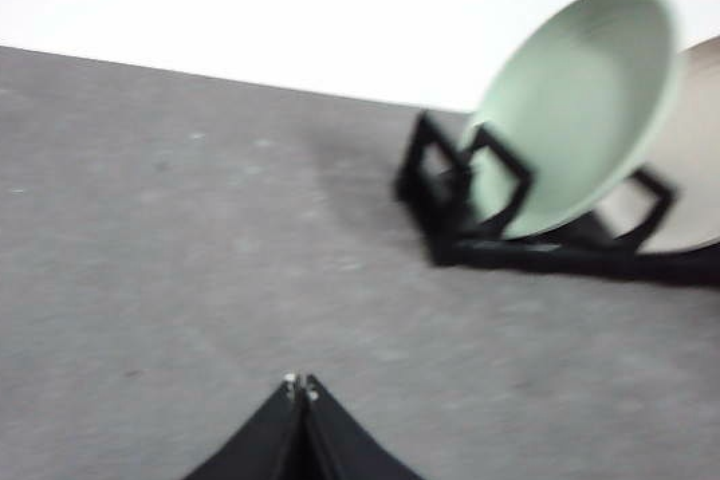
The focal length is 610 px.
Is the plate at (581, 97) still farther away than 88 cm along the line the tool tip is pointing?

No.

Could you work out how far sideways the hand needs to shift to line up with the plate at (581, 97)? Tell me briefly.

Should be 21.8 cm right.

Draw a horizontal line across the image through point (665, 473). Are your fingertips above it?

Yes.

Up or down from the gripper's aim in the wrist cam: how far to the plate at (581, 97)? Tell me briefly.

Looks like 3.3 cm up.

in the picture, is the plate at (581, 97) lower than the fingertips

No.

